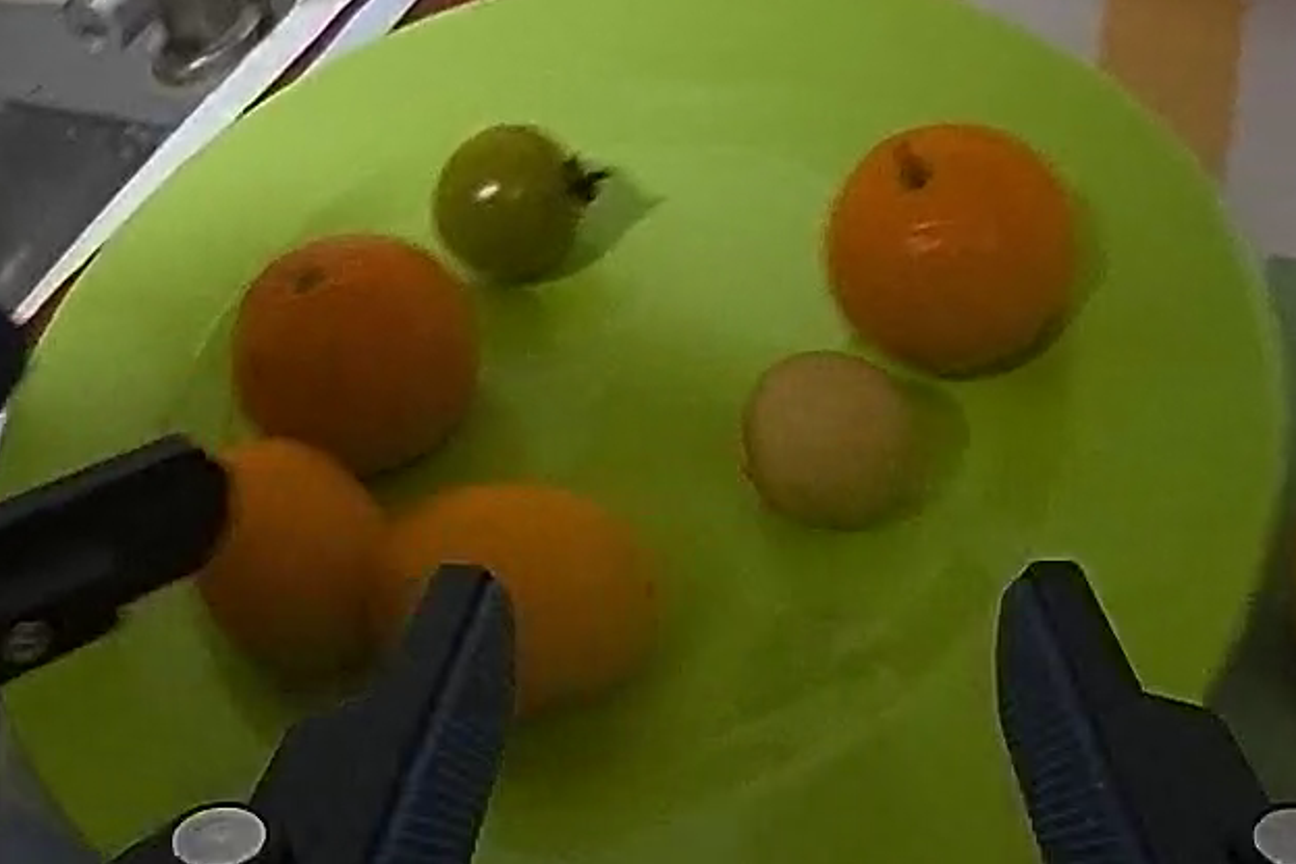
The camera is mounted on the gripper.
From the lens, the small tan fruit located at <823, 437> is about 18.5 cm away.
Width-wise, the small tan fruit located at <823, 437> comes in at 2.6 cm.
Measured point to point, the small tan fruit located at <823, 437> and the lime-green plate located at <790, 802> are 5.4 cm apart.
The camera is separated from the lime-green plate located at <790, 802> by 15.5 cm.
